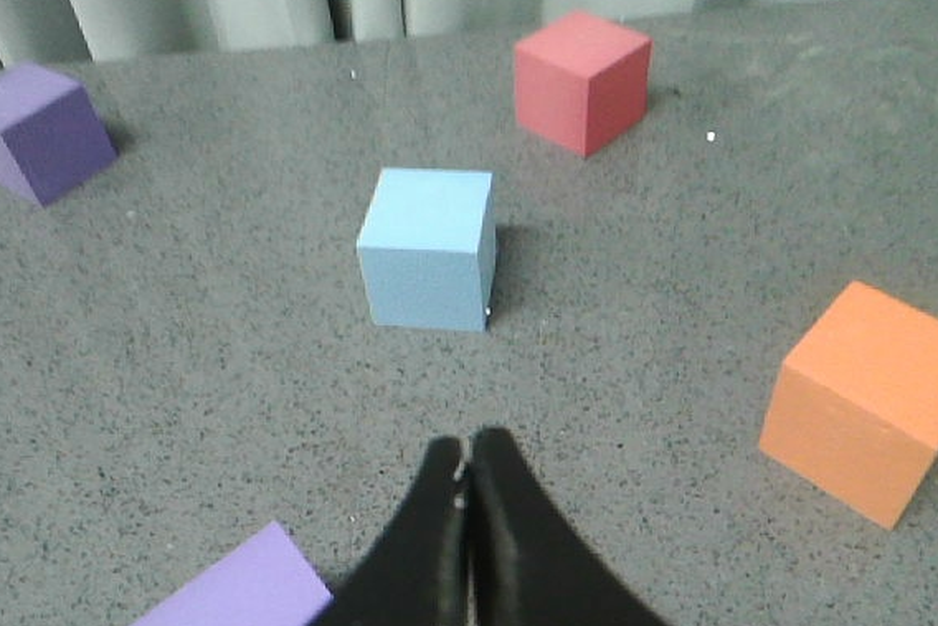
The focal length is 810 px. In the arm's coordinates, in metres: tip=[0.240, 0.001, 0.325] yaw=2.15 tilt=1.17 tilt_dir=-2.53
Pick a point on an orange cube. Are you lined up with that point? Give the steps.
Orange cube: pixel (874, 390)
Going straight down, the gripper lands: below the picture
Gap right in the picture ≈ 0.135 m
Gap up in the picture ≈ 0.128 m
Picture right, in the arm's axes = (cos(yaw), sin(yaw)) = (cos(2.15), sin(2.15)) = (-0.547, 0.837)
Picture up, in the arm's axes = (-sin(yaw), cos(yaw)) = (-0.837, -0.547)
Move = gap right × picture right + gap up × picture up = 0.135 × (-0.547, 0.837) + 0.128 × (-0.837, -0.547) = (-0.181, 0.043) m
New position = tip + move = (0.240, 0.001) + (-0.181, 0.043) = (0.059, 0.044) m
Length of the move = √((-0.181)² + 0.043²) = 0.186 m
Lined up (within 0.02 m)? 0.186 ≥ 0.02, so no
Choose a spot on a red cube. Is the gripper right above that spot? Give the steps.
Red cube: pixel (580, 70)
Going straight down, the gripper lands: below the picture
Gap right in the picture ≈ 0.052 m
Gap up in the picture ≈ 0.370 m
Picture right, in the arm's axes = (cos(yaw), sin(yaw)) = (cos(2.15), sin(2.15)) = (-0.547, 0.837)
Picture up, in the arm's axes = (-sin(yaw), cos(yaw)) = (-0.837, -0.547)
Move = gap right × picture right + gap up × picture up = 0.052 × (-0.547, 0.837) + 0.370 × (-0.837, -0.547) = (-0.338, -0.159) m
New position = tip + move = (0.240, 0.001) + (-0.338, -0.159) = (-0.098, -0.158) m
Length of the move = √((-0.338)² + (-0.159)²) = 0.374 m
Lined up (within 0.02 m)? 0.374 ≥ 0.02, so no
